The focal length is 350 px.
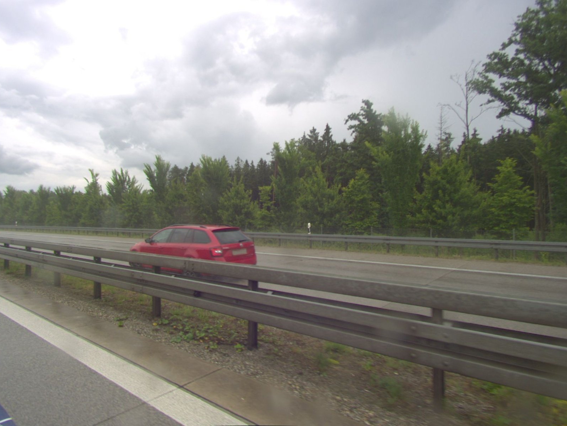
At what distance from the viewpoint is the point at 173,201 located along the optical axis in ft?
98.1

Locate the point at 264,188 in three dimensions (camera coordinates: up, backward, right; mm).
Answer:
(1713, -25369, -1424)

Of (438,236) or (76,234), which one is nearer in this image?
(438,236)

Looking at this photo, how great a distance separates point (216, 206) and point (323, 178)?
373 inches

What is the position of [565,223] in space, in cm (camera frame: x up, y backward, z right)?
(-43, -1554, 1160)

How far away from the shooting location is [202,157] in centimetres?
2755

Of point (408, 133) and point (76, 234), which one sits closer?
point (408, 133)

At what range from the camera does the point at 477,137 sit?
33041mm

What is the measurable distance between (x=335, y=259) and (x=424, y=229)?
13406 millimetres

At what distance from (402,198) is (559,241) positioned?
24.3ft

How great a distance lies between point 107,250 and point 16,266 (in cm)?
689

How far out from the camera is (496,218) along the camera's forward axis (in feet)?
55.9

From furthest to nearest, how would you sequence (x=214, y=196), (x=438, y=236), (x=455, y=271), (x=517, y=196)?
1. (x=214, y=196)
2. (x=438, y=236)
3. (x=517, y=196)
4. (x=455, y=271)

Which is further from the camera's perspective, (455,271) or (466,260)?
(466,260)

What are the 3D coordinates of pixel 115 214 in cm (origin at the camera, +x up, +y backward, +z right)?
(-16, -3513, -1726)

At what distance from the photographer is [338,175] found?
168 feet

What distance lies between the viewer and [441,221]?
17.8 metres

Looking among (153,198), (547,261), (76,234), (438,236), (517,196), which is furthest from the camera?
(76,234)

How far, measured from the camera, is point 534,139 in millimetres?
15622

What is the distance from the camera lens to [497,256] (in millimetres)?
13534

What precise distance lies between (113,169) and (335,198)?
2557 centimetres

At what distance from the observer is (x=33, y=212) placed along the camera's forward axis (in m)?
51.2

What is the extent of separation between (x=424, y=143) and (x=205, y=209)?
16.4m
